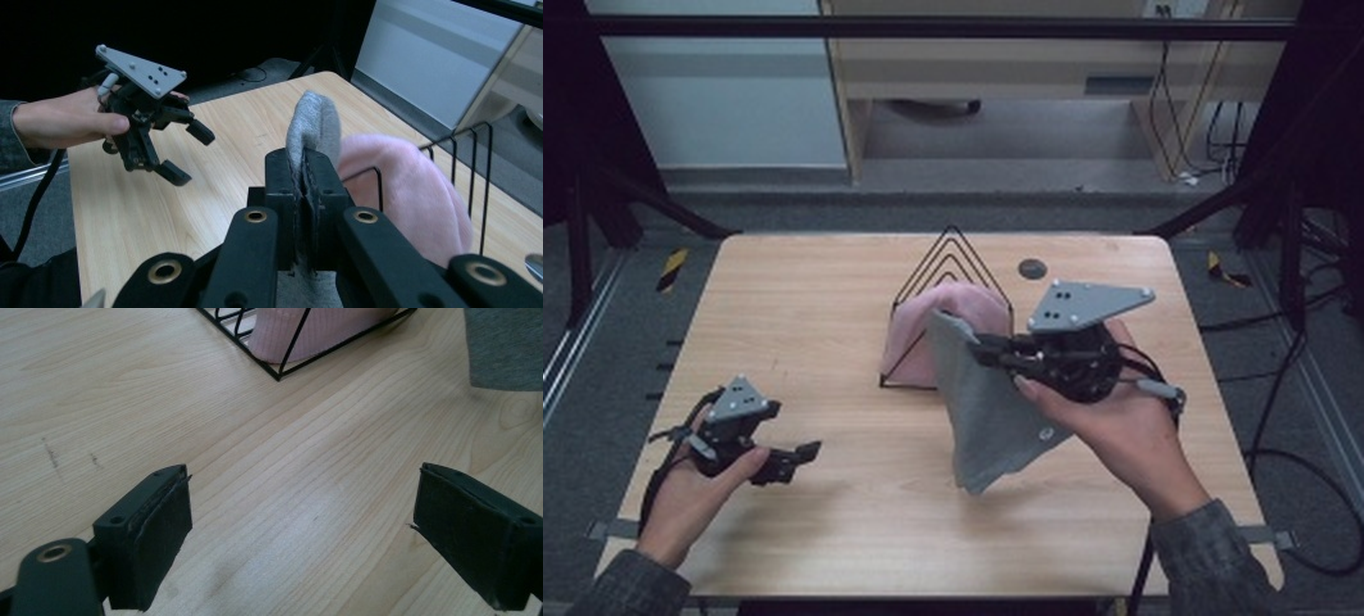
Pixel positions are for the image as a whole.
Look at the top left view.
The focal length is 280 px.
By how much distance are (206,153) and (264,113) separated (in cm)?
15.4

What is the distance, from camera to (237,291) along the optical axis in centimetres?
4.8

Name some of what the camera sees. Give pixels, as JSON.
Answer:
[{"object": "grey cloth", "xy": [314, 120]}]

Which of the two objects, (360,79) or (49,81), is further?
(360,79)

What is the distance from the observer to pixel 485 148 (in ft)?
4.63

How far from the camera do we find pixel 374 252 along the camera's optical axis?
0.06 metres

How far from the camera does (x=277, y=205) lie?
0.258 feet

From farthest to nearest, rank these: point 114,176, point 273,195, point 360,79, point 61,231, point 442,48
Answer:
1. point 360,79
2. point 442,48
3. point 61,231
4. point 114,176
5. point 273,195

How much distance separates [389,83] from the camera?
1.65 m

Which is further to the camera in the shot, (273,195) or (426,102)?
(426,102)

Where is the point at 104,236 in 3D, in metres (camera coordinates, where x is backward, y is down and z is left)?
(-0.361, 0.107, 0.217)

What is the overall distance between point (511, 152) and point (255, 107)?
59.08 inches

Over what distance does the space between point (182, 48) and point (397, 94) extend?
1.23m

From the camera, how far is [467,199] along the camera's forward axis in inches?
17.08

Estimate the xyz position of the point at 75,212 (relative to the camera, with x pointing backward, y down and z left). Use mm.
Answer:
(-385, 80, 273)

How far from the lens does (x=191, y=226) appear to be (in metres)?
0.38

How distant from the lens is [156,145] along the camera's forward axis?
19.18 inches

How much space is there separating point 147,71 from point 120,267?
9.22 inches
